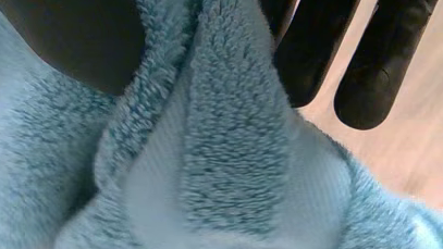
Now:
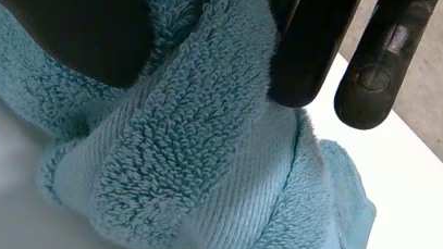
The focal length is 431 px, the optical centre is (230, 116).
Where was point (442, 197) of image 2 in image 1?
out of view
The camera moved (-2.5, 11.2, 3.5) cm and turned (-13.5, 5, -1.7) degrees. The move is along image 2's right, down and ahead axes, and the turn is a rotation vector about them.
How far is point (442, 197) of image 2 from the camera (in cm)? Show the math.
In image 1: out of view, so can't triangulate
Depth by eye ~ 56.6 cm
